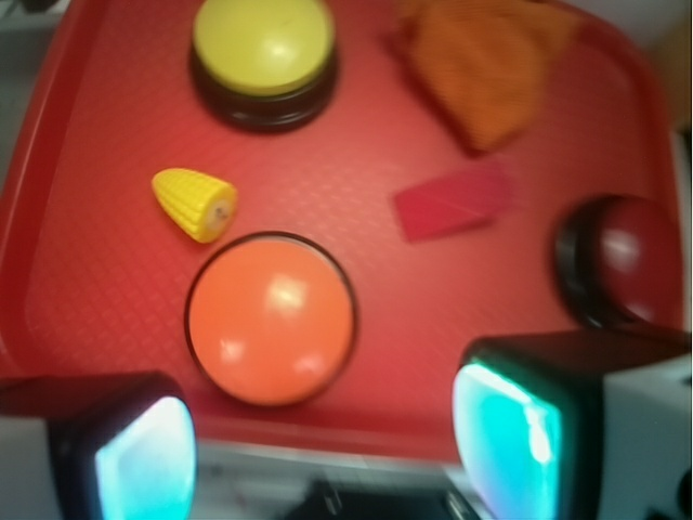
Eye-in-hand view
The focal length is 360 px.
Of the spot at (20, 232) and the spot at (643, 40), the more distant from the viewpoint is the spot at (643, 40).
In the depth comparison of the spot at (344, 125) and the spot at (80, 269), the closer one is the spot at (80, 269).
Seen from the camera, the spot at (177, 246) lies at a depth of 0.18 m.
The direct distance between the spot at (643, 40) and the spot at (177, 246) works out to 0.37 m.
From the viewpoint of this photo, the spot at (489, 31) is 0.19 m away.
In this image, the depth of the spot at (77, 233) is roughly 0.18 m.
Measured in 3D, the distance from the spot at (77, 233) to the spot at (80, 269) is 0.02 m.
